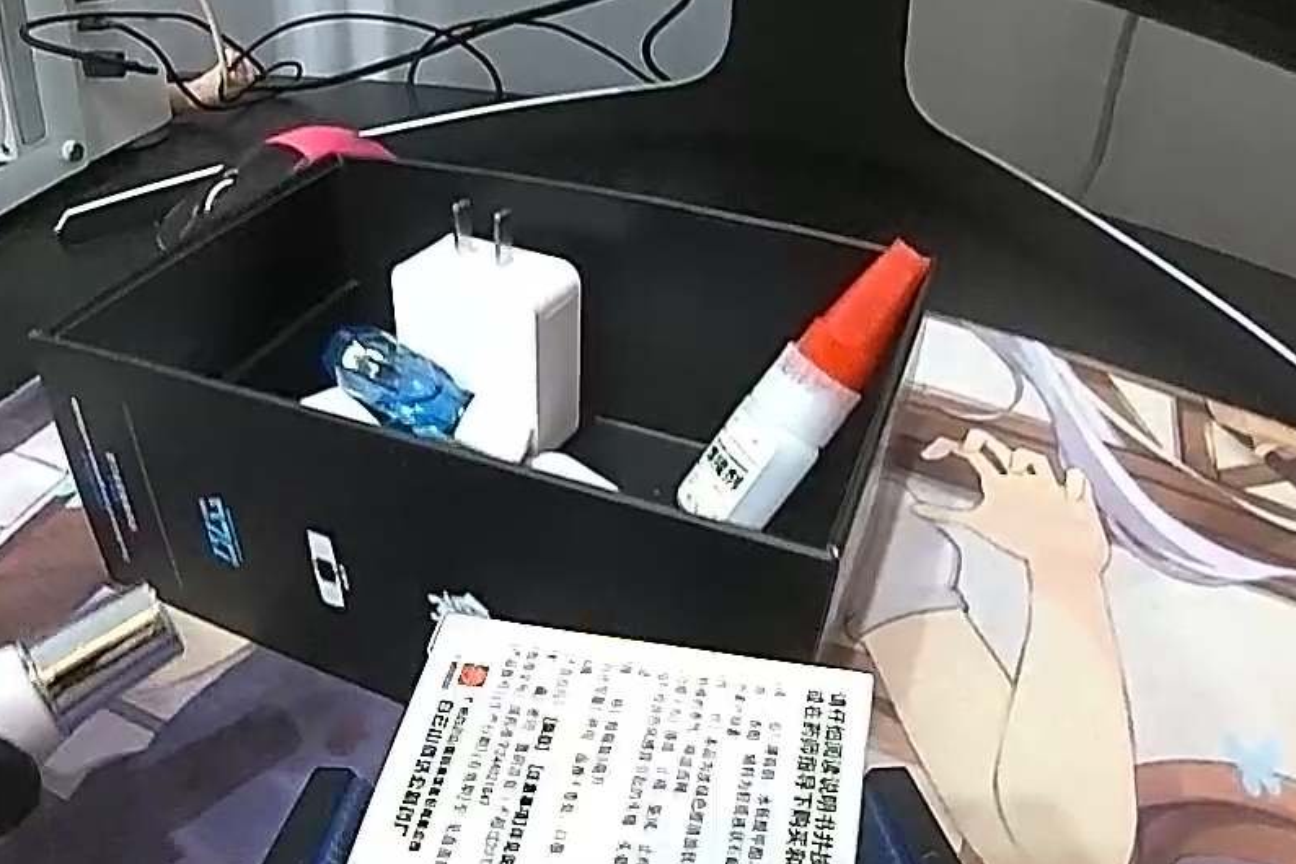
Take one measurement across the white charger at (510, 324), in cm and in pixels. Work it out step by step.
Real span ≈ 5.5 cm
Opposite edges: (428, 247), (579, 389)
Span in the image = sqrt((579 - 428)^2 + (389 - 247)^2) = 207 px
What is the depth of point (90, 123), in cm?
45.4
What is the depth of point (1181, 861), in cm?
18.2
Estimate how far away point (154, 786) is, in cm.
19.2
